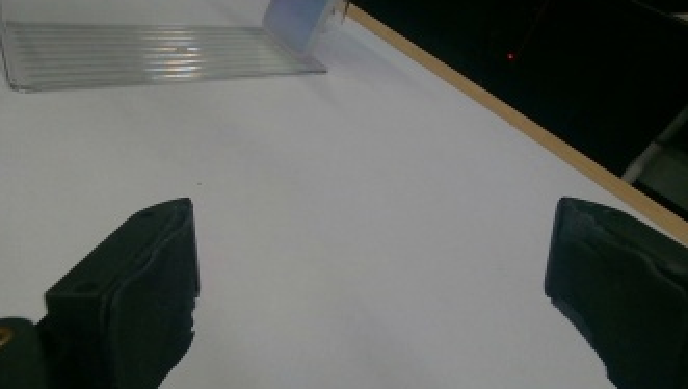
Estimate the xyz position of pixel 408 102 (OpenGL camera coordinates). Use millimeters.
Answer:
(60, 85, -422)

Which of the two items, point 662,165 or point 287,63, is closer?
point 287,63

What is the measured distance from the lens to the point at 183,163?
10.43 inches

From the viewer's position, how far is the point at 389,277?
0.244m

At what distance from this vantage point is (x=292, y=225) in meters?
0.253

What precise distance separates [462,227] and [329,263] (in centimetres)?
10.4

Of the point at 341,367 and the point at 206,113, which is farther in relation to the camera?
the point at 206,113

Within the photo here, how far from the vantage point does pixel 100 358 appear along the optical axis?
6.2 cm

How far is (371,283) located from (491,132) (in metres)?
0.251

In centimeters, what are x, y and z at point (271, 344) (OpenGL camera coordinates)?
(-3.1, -6.4, -19.3)

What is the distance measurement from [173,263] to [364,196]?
21.6 cm

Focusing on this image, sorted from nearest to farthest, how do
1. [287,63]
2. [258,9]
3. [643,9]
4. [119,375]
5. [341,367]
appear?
1. [119,375]
2. [341,367]
3. [287,63]
4. [258,9]
5. [643,9]

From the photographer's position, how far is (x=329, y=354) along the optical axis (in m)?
0.198

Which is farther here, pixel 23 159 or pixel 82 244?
pixel 23 159

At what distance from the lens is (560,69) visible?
1.760 m

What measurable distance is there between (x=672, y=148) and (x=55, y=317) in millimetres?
1787

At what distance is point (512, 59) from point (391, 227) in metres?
1.946

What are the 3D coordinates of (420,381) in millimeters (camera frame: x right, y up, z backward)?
(34, -83, -201)

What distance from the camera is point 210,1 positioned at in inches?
16.44

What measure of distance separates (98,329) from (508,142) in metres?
0.408

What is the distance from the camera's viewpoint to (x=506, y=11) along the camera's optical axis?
5.595 feet

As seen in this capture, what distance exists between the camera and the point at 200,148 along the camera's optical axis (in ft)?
0.919

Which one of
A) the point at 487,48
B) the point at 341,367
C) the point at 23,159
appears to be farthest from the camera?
the point at 487,48
